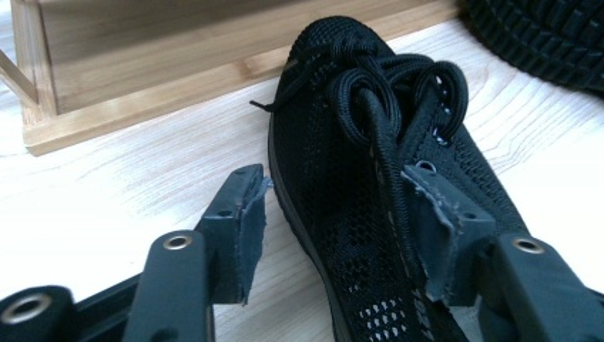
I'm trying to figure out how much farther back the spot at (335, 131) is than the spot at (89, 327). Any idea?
approx. 61 millimeters
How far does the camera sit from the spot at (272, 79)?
approx. 249 millimeters
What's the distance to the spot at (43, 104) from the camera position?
approx. 213 millimeters
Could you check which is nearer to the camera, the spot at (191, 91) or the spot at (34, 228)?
the spot at (34, 228)
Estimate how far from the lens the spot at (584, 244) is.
approx. 188 millimeters
